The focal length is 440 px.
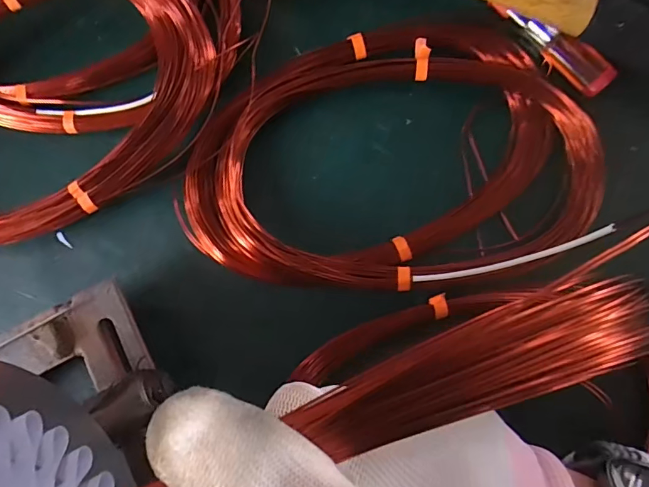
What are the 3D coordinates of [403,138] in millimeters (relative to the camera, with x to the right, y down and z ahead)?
(47, -63, 263)

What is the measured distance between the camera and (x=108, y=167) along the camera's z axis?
0.845 feet

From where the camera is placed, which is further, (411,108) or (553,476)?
(411,108)

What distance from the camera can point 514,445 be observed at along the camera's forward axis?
162mm

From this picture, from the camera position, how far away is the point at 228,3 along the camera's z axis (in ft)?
0.868

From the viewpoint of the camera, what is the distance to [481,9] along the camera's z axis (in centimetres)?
27.1

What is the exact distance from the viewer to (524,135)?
249 millimetres

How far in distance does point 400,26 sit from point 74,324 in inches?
9.66

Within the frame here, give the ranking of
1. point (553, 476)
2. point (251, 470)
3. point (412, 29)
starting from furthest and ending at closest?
point (412, 29), point (553, 476), point (251, 470)

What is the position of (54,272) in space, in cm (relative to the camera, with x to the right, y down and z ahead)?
(-16.1, 1.7, 26.5)

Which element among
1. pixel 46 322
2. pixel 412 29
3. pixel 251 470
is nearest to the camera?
pixel 251 470

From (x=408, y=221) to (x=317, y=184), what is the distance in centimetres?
5.8

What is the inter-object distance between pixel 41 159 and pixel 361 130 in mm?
197

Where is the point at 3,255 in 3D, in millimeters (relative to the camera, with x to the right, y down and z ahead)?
(-192, 7, 265)

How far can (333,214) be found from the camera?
10.22 inches

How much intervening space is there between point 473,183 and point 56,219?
24.1 cm

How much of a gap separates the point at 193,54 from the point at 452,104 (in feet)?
0.493

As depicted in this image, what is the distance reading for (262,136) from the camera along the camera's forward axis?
0.852ft

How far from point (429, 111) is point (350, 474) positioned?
0.210 metres

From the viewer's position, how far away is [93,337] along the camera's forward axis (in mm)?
226

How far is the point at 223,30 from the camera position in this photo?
26.1 centimetres

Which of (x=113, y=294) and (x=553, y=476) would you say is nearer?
(x=553, y=476)

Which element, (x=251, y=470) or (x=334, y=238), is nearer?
(x=251, y=470)
